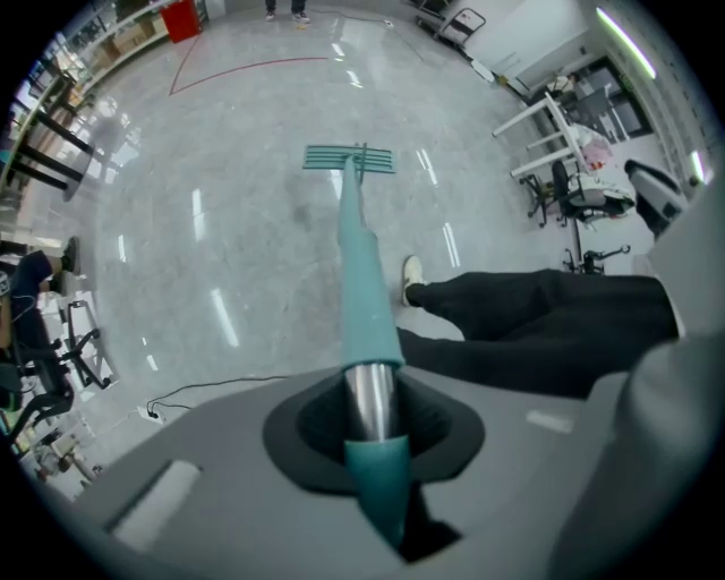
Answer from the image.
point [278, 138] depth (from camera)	58.8 cm
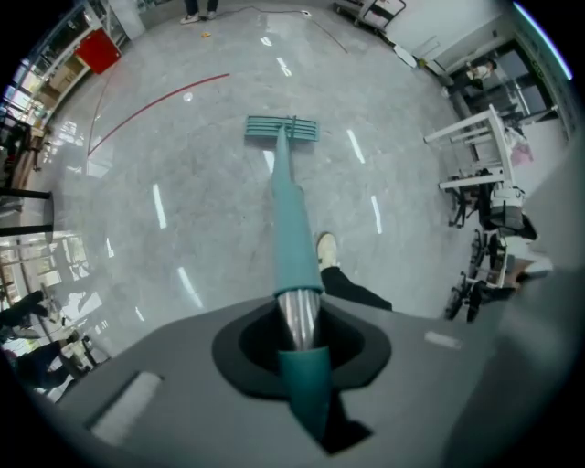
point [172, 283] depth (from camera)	50.8 cm
